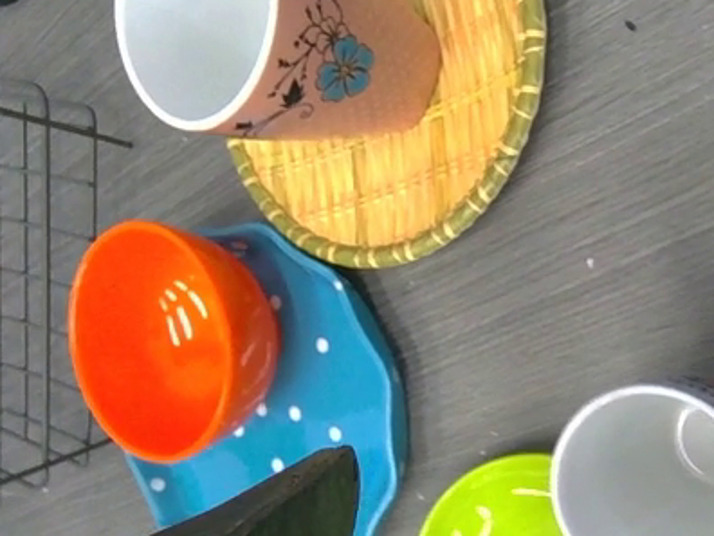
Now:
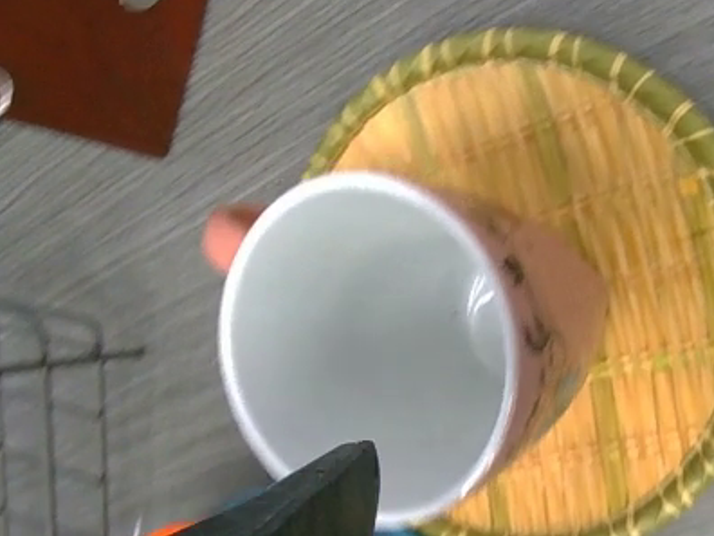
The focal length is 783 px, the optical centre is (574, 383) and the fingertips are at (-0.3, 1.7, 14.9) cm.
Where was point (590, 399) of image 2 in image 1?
[428, 135]
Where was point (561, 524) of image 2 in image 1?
[403, 234]
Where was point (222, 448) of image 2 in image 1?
[187, 216]
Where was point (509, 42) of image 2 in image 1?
out of view
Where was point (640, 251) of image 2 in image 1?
[462, 9]
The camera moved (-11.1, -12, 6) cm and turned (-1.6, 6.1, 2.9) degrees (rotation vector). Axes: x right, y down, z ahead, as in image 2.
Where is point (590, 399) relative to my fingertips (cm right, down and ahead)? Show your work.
Match in image 1: (428, 135)
Lens distortion: small
Corrected for the turn = (428, 135) rotated by (1.6, -6.1, -2.9) degrees = (324, 114)
Disparity in y = 114 - 399 = -285 px
Pixels from centre = 114 - 383 = -269 px
Depth = (focal length * move down - pixels from centre * move ahead) / disparity = (783 * (-12) - (-269) * 6) / (-285) = (-9396 - (-1614)) / (-285) = -7782 / (-285) = 27.3 cm
Right of the camera = (x - centre x) * depth / focal length = (590 - 574) * 27.3 / 783 = 0.6 cm
Down from the camera = (y - centre y) * depth / focal length = (399 - 383) * 27.3 / 783 = 0.6 cm
From the fingertips = (right, down, depth) - fingertips = (0.6, 0.6, 27.3) - (-0.3, 1.7, 14.9) = (0.9, -1.1, 12.4) cm
Between the fingers? no
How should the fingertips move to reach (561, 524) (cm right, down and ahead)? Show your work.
Match in image 1: (403, 234)
Lens distortion: small
Corrected for the turn = (403, 234) rotated by (1.6, -6.1, -2.9) degrees = (304, 218)
Disparity in y = 218 - 524 = -306 px
Pixels from centre = 218 - 383 = -165 px
Depth = (focal length * move down - pixels from centre * move ahead) / disparity = (783 * (-12) - (-165) * 6) / (-306) = (-9396 - (-990)) / (-306) = -8406 / (-306) = 27.5 cm
Right of the camera = (x - centre x) * depth / focal length = (561 - 574) * 27.5 / 783 = -0.5 cm
Down from the camera = (y - centre y) * depth / focal length = (524 - 383) * 27.5 / 783 = 5.0 cm
From the fingertips = (right, down, depth) - fingertips = (-0.5, 5.0, 27.5) - (-0.3, 1.7, 14.9) = (-0.2, 3.3, 12.6) cm
Between the fingers? no
